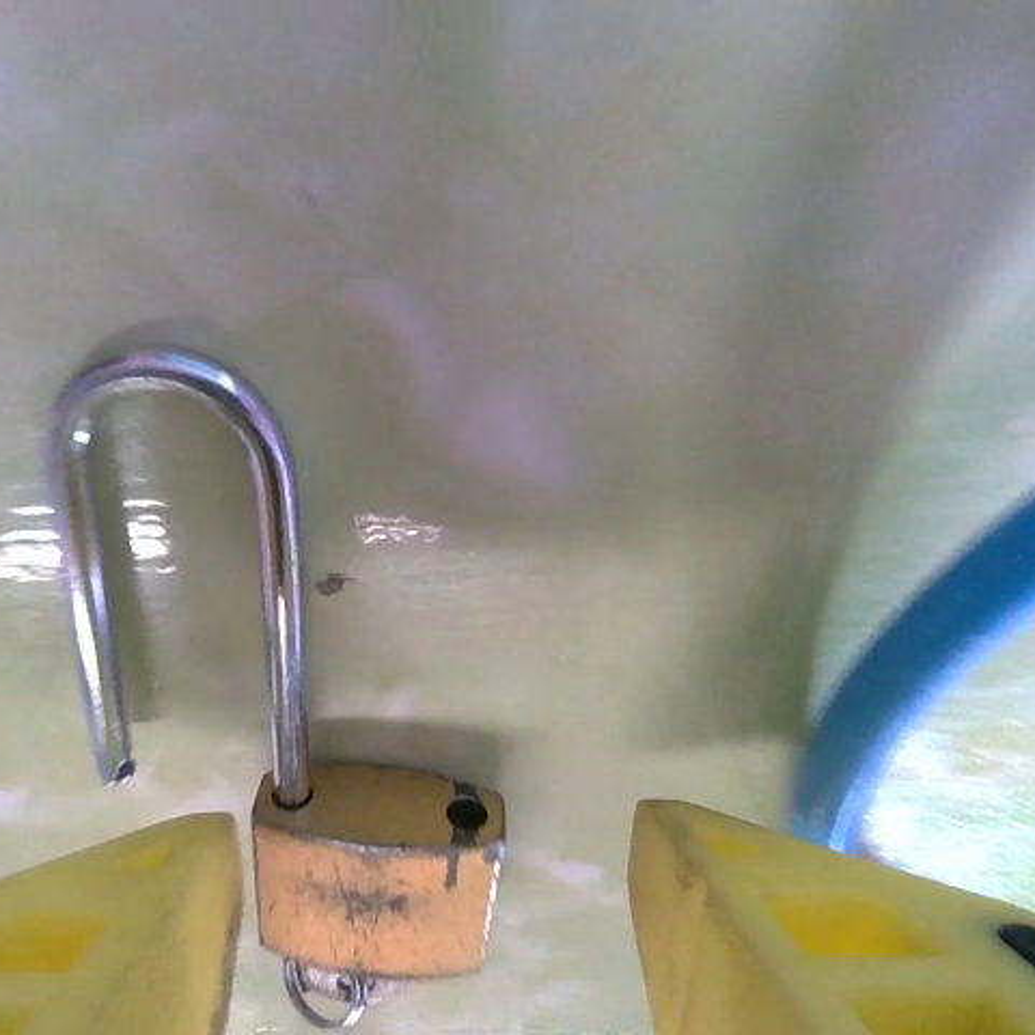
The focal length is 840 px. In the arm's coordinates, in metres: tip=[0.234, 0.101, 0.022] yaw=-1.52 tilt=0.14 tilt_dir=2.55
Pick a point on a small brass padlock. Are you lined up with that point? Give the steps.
Small brass padlock: pixel (378, 857)
Going straight down, the gripper lands at: (439, 799)
Error right in the picture ≈ -0.007 m
Error up in the picture ≈ -0.005 m
Picture right, in the arm's axes = (cos(yaw), sin(yaw)) = (cos(-1.52), sin(-1.52)) = (0.051, -0.999)
Picture up, in the arm's axes = (-sin(yaw), cos(yaw)) = (0.999, 0.051)
Move = error right × picture right + error up × picture up = -0.007 × (0.051, -0.999) + (-0.005) × (0.999, 0.051) = (-0.005, 0.007) m
Goal = tip + move = (0.234, 0.101) + (-0.005, 0.007) = (0.229, 0.108) m
Length of the move = √((-0.005)² + 0.007²) = 0.009 m
Lined up (within 0.02 m)? 0.009 < 0.02, so yes
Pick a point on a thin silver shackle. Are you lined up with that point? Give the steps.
Thin silver shackle: pixel (152, 367)
Going straight down, the gripper lands at: (439, 799)
Error right in the picture ≈ -0.026 m
Error up in the picture ≈ 0.051 m
Picture right, in the arm's axes = (cos(yaw), sin(yaw)) = (cos(-1.52), sin(-1.52)) = (0.051, -0.999)
Picture up, in the arm's axes = (-sin(yaw), cos(yaw)) = (0.999, 0.051)
Move = error right × picture right + error up × picture up = -0.026 × (0.051, -0.999) + 0.051 × (0.999, 0.051) = (0.050, 0.029) m
Goal = tip + move = (0.234, 0.101) + (0.050, 0.029) = (0.284, 0.130) m
Length of the move = √(0.050² + 0.029²) = 0.058 m
Lined up (within 0.02 m)? 0.058 ≥ 0.02, so no
